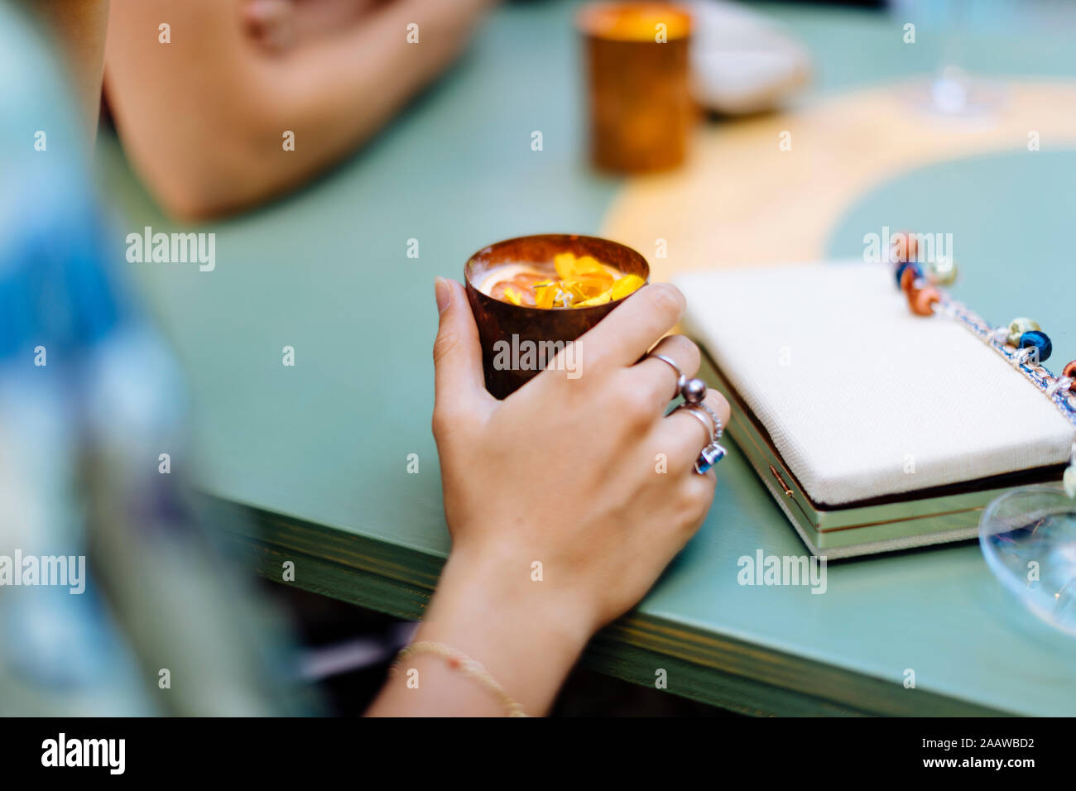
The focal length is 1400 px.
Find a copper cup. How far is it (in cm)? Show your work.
Position in the image: (535, 319)
Endpoints: (483, 352), (608, 240)
Apparent span = sqrt((608 - 483)^2 + (352 - 240)^2) = 168 px
Real span ≈ 6.4 cm
Depth = focal length * real span / apparent span = 1400 * 6.4 / 168 = 53.3 cm
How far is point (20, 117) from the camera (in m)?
0.328
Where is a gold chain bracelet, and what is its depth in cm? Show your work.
Position in the image: (463, 668)
Endpoints: (410, 644), (527, 715)
Apparent span = sqrt((527 - 410)^2 + (715 - 644)^2) = 137 px
Real span ≈ 4.6 cm
Depth = focal length * real span / apparent span = 1400 * 4.6 / 137 = 47.0 cm
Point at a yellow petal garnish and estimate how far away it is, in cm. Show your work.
Position in the image: (573, 285)
Endpoints: (504, 290), (642, 279)
Apparent span = sqrt((642 - 504)^2 + (290 - 279)^2) = 138 px
Real span ≈ 5.4 cm
Depth = focal length * real span / apparent span = 1400 * 5.4 / 138 = 54.8 cm
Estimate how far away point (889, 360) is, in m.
0.557
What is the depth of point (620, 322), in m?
0.513
